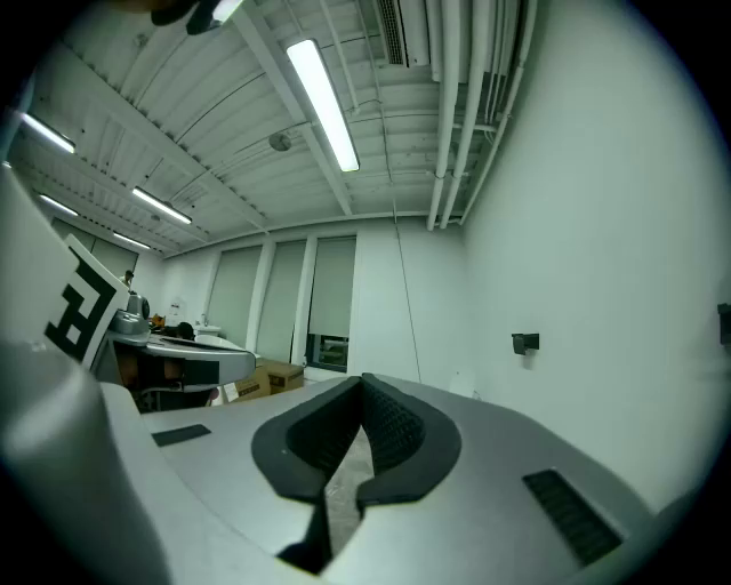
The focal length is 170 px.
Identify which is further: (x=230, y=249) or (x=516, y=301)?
(x=230, y=249)

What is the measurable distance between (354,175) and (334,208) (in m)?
0.653

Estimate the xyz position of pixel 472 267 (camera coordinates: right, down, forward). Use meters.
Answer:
(1.294, -0.293, 1.883)

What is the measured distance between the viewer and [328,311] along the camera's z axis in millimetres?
2384

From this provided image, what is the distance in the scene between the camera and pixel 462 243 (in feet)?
6.962

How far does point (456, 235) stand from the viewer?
2164 millimetres

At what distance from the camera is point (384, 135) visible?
1340mm

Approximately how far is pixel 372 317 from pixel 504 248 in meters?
1.594

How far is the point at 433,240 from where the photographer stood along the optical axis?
2.217m

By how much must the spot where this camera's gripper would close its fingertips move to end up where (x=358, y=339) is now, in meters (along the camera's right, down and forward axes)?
(-0.076, 0.550, 2.039)

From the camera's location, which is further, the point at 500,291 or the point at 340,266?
the point at 340,266

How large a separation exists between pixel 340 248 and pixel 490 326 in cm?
215.4

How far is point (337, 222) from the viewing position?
8.492 feet

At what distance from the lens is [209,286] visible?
9.260 feet

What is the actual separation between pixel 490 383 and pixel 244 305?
3.523 m

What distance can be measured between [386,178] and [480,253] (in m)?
1.391

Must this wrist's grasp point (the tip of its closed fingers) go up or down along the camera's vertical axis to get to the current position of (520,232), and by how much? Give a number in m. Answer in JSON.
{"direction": "up", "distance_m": 0.493}

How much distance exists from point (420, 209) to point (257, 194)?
2.321 metres

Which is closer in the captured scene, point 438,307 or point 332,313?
point 438,307

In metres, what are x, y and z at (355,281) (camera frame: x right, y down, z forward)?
(-0.119, -0.143, 2.319)

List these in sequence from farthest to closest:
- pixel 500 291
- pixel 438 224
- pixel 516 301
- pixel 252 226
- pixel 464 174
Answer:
1. pixel 252 226
2. pixel 438 224
3. pixel 464 174
4. pixel 500 291
5. pixel 516 301

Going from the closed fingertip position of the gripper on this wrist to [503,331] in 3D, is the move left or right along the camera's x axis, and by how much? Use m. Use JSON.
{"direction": "right", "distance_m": 1.174}

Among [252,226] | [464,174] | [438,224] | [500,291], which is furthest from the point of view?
[252,226]

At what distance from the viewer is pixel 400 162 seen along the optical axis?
1644 millimetres

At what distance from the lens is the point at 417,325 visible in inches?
79.94

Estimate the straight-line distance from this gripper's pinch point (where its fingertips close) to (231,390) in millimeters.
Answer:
1495

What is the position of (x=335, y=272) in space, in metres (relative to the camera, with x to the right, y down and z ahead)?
(-0.427, -0.287, 2.483)
